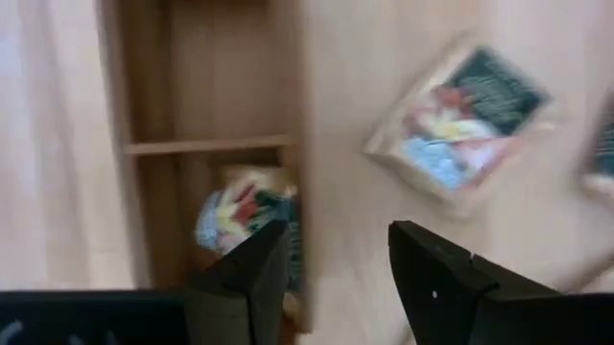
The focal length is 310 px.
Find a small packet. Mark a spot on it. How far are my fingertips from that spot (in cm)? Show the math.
Where the fingertips would meet: pixel (339, 227), depth ~ 10.9 cm
Small packet: pixel (455, 128), depth ~ 15.6 cm
Forward = object depth - fingertip depth = 15.6 - 10.9 = 4.7 cm
Right of the fingertips ~ 6.3 cm
Down from the fingertips ~ -4.1 cm
Distance = sqrt(forward**2 + right**2 + down**2) = sqrt(4.7**2 + 6.3**2 + (-4.1)**2) = 8.9 cm
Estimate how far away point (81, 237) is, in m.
0.193
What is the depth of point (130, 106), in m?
0.180
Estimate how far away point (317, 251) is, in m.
0.179
